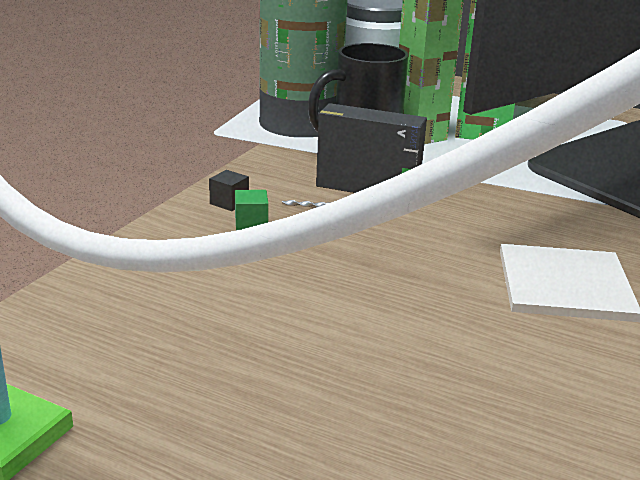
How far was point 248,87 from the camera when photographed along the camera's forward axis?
11.402 ft

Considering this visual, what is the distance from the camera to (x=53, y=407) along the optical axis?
47.4cm

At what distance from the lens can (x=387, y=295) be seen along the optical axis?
621 mm

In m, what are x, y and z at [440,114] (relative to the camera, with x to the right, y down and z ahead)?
(0.123, -0.128, 0.878)

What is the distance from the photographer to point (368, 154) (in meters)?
0.75

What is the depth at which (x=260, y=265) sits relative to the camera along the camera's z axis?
0.65 meters

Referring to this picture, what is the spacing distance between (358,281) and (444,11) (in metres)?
0.33

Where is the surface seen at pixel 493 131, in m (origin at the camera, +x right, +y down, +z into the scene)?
(0.053, -0.033, 0.265)

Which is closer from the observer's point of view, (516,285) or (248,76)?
(516,285)

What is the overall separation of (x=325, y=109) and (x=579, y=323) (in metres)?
0.29

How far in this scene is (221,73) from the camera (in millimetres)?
3627

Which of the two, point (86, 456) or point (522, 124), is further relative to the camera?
point (86, 456)

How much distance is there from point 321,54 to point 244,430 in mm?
470

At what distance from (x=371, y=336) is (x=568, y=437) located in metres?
0.14

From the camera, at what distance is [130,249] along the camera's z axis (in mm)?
357

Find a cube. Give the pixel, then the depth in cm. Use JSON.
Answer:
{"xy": [226, 188], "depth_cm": 72.5}

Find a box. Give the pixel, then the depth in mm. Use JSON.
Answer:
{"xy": [366, 146], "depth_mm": 750}

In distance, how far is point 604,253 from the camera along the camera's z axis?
0.68 metres

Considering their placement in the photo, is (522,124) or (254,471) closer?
(522,124)
